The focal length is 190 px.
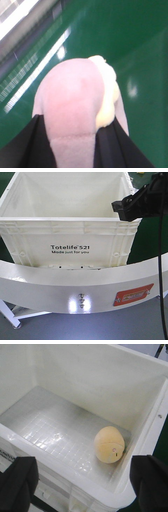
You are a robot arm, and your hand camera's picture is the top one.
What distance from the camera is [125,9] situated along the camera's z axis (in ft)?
1.00

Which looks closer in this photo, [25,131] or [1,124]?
[25,131]

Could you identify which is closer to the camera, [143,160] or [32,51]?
[143,160]

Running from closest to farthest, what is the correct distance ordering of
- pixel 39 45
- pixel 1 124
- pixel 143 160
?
1. pixel 143 160
2. pixel 1 124
3. pixel 39 45

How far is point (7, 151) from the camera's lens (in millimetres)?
77

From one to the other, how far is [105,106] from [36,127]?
3.7 centimetres

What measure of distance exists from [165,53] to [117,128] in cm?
21.8

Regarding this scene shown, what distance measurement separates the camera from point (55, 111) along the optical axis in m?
0.10

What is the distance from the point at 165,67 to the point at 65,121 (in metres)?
0.23

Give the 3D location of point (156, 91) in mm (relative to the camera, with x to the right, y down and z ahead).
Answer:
(102, 11, 281)

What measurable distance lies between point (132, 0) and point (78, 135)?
0.903ft

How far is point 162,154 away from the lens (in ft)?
0.82

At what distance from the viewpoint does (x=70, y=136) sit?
0.09 meters

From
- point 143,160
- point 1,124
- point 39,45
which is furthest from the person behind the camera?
point 39,45

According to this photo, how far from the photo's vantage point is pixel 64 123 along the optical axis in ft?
0.30

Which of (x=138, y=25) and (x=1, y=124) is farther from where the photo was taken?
(x=138, y=25)

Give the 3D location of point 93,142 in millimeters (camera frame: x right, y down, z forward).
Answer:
(4, 27, 91)

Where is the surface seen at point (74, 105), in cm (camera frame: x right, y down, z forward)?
(-0.5, 1.1, 9.4)

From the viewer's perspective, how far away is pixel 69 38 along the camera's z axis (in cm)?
28.7

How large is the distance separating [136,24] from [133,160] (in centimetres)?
26.8

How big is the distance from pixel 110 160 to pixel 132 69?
0.22 metres

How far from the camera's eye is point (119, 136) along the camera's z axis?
0.09m

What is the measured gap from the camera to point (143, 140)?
0.25 meters
